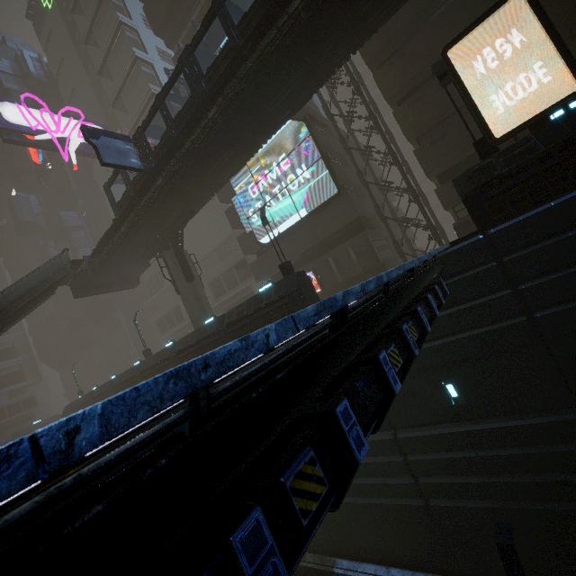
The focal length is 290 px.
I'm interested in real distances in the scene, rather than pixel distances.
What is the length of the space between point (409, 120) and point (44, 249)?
72.3m

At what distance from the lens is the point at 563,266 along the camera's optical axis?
8266 mm

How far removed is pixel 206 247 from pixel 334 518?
3209 centimetres

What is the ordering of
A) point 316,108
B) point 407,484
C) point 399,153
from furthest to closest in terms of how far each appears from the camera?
point 316,108
point 399,153
point 407,484

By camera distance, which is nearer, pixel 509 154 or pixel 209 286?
pixel 509 154

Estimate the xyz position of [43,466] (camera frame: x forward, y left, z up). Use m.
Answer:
(0.75, 0.63, -0.46)

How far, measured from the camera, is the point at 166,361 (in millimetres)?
21766

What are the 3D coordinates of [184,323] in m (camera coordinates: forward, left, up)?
(43.84, 15.82, -5.41)

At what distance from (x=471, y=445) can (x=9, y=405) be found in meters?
90.3

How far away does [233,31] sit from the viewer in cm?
1342

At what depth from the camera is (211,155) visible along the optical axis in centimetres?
1775

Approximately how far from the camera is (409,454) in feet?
38.7

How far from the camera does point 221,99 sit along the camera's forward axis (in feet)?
48.2

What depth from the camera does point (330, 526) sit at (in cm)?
1485

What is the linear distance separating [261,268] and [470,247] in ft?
67.4

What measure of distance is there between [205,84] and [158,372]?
19.4 metres

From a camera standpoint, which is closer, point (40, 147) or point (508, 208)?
point (508, 208)

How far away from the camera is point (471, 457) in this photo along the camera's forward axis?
33.9 ft

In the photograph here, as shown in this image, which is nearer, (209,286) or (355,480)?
(355,480)

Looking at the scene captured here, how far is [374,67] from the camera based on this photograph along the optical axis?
20.5 metres

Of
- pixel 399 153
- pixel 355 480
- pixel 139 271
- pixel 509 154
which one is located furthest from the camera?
pixel 139 271

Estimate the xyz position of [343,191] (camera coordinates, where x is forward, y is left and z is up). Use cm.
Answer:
(2217, -426, 745)

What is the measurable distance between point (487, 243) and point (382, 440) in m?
8.71
